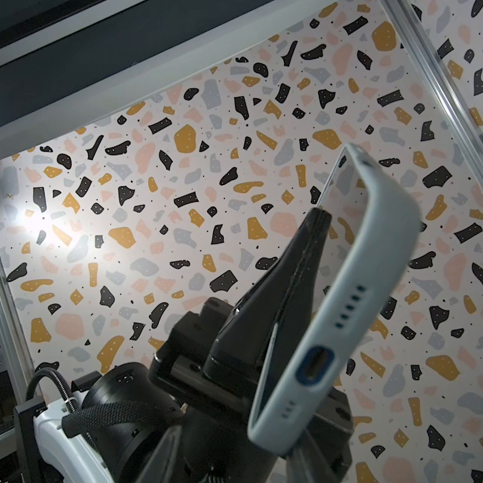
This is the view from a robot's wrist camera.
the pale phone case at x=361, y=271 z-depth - 0.06 metres
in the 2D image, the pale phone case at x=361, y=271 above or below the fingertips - above
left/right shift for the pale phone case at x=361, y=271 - 0.02 metres right
